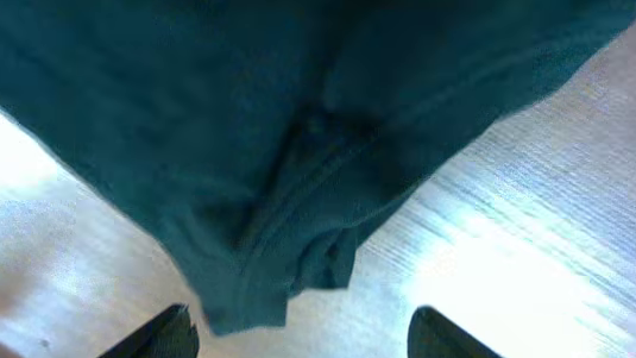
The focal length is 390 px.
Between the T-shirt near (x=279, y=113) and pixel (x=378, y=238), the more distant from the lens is pixel (x=378, y=238).
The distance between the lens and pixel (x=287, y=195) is 15.8 cm.
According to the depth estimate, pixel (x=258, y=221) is 16.6 cm from the camera.
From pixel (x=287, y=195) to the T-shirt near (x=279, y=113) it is 3.3 cm.
